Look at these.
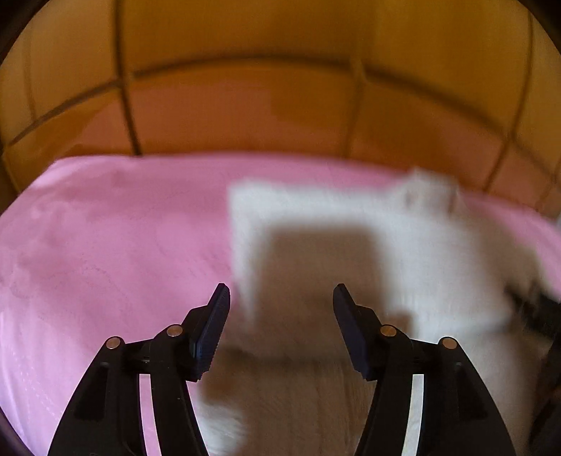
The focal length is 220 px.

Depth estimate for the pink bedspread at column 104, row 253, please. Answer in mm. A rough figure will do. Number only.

164

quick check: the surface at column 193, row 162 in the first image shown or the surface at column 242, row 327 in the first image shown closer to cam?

surface at column 242, row 327 in the first image shown

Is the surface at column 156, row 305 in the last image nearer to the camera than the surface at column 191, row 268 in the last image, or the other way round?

surface at column 156, row 305 in the last image

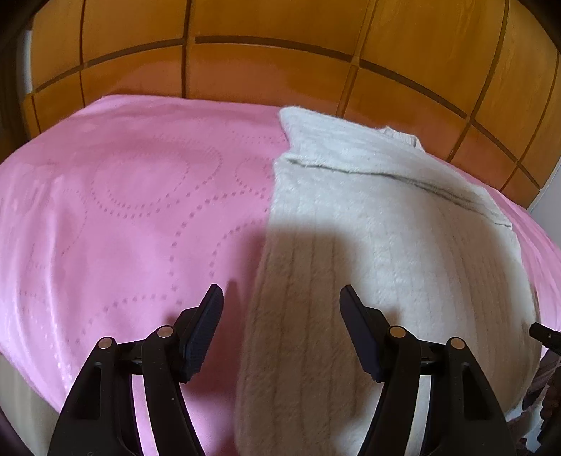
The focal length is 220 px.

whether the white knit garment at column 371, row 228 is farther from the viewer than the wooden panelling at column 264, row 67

no

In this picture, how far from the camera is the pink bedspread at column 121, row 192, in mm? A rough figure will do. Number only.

165

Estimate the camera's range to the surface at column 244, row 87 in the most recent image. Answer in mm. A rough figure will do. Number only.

428

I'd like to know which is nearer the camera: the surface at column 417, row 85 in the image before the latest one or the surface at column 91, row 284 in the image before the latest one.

surface at column 91, row 284 in the image before the latest one

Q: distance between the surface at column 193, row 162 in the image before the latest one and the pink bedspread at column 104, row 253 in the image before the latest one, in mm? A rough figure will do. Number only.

187

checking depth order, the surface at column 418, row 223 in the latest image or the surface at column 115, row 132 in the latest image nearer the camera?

surface at column 418, row 223 in the latest image

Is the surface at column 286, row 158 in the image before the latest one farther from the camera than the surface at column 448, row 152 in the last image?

no

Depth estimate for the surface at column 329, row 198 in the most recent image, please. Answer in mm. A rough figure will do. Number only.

202

